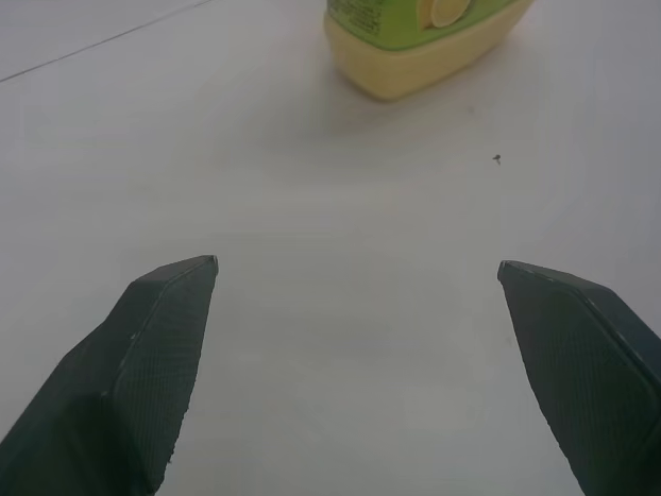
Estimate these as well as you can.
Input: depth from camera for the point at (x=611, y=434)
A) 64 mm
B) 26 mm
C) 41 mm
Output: A
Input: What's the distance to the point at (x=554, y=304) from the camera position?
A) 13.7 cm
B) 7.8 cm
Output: B
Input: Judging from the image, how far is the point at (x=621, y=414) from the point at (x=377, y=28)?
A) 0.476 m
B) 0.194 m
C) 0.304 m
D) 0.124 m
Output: B
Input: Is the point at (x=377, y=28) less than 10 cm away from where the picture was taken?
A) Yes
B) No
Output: B
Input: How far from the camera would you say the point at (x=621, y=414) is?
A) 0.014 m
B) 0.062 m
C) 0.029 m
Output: B
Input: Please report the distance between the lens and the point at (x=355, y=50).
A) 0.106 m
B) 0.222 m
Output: B
